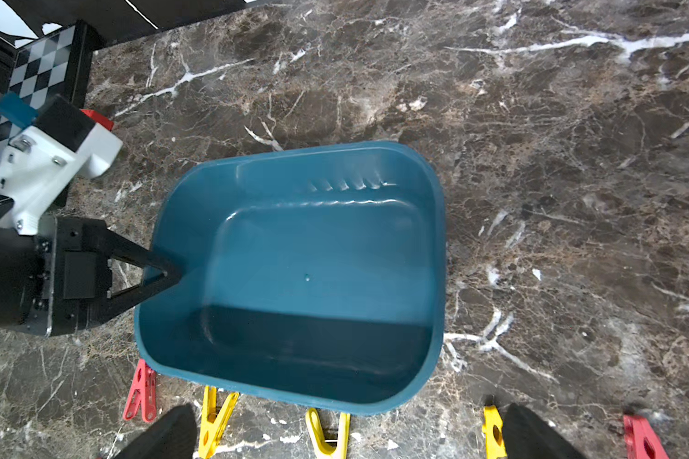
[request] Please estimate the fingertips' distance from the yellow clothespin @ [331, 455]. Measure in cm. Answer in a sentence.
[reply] From the fingertips, the distance to the yellow clothespin @ [331, 455] comes to 18.0 cm.
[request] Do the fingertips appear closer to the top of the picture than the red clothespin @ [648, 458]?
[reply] Yes.
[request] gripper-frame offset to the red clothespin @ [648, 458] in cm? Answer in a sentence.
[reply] The arm brings its fingertips to the red clothespin @ [648, 458] by translating the gripper 18.0 cm to the right, 10.4 cm down and 5.1 cm forward.
